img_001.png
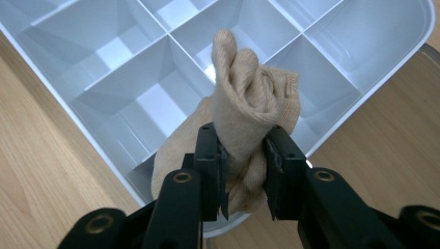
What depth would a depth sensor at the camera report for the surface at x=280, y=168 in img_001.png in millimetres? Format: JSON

{"estimate_mm": 73}

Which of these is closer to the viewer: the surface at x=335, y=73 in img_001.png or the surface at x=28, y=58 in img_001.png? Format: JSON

{"estimate": "surface at x=28, y=58 in img_001.png"}

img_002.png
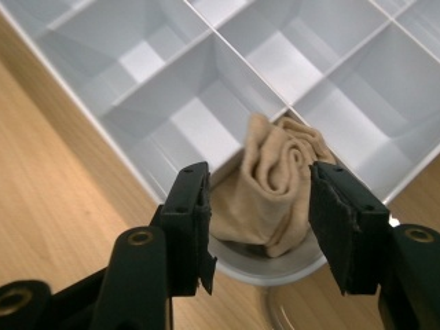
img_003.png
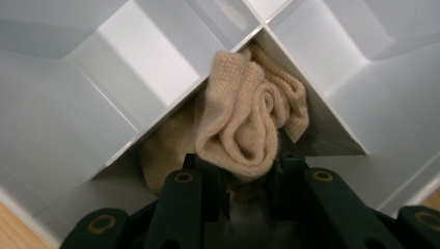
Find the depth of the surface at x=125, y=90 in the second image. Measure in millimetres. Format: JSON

{"estimate_mm": 223}

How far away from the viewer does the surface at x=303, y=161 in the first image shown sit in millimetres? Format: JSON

{"estimate_mm": 71}

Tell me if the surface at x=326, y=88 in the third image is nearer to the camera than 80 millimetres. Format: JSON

{"estimate": false}

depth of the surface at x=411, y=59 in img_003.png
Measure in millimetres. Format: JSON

{"estimate_mm": 117}

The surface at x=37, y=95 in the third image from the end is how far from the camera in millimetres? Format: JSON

{"estimate_mm": 202}

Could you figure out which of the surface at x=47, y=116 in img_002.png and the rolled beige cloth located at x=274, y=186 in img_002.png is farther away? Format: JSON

{"estimate": "surface at x=47, y=116 in img_002.png"}

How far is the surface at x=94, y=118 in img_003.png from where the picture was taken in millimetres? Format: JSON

{"estimate_mm": 109}

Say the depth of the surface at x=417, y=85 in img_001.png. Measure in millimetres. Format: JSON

{"estimate_mm": 230}

